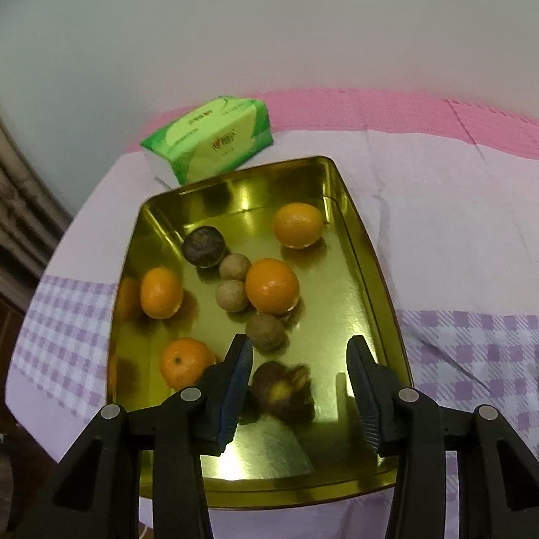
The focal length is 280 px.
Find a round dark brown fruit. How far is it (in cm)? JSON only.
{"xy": [205, 247], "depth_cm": 21.7}
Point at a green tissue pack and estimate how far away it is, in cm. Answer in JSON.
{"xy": [215, 137], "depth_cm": 26.0}
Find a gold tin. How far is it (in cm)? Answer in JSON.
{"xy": [273, 465], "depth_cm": 14.4}
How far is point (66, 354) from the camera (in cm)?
19.9
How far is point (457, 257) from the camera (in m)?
0.21
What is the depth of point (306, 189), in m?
0.25
